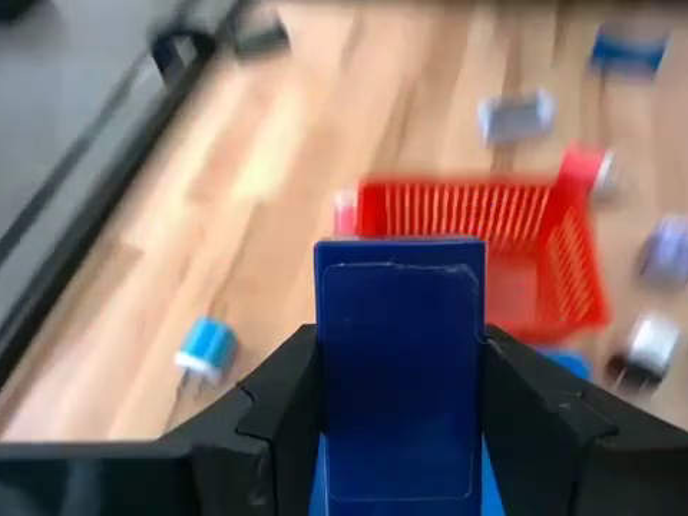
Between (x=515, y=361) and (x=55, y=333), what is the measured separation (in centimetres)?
38.2

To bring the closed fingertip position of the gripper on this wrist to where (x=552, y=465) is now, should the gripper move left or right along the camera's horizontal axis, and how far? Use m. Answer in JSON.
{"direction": "right", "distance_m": 0.017}

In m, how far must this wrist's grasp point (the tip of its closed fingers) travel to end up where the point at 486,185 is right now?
0.24

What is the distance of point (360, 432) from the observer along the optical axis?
96mm

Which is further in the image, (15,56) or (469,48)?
(15,56)

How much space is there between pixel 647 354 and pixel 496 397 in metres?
0.24

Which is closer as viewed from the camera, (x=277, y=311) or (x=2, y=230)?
(x=277, y=311)

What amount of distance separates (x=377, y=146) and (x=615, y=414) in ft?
1.25

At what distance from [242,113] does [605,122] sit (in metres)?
0.34

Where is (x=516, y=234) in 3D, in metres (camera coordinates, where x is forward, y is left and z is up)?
(0.348, -0.131, 0.018)

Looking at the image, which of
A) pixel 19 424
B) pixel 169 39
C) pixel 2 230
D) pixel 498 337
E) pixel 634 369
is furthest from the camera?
pixel 2 230

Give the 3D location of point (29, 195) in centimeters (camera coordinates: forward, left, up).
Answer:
(163.8, 109.6, 21.7)

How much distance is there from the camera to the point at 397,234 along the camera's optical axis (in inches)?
13.98

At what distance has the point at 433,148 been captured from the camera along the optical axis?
414mm

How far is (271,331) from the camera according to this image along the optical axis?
0.34 m

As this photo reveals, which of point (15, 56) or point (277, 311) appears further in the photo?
point (15, 56)

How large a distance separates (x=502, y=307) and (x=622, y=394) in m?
0.09

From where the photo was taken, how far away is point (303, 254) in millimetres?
373

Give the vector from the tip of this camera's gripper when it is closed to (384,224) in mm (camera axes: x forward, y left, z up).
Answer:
(238, -18, 45)

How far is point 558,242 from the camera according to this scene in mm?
324

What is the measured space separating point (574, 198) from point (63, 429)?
38.3 centimetres

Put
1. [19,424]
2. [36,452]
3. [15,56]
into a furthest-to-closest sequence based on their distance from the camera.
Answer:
[15,56], [19,424], [36,452]

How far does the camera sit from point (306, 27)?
20.94 inches

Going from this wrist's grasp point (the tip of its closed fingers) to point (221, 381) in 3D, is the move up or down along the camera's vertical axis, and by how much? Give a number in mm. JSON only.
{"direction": "down", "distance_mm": 67}

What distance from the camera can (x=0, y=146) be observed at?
1.80m

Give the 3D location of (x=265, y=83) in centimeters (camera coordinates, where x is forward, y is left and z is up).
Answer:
(49.0, 8.2, 18.2)

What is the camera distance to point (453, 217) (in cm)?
34.0
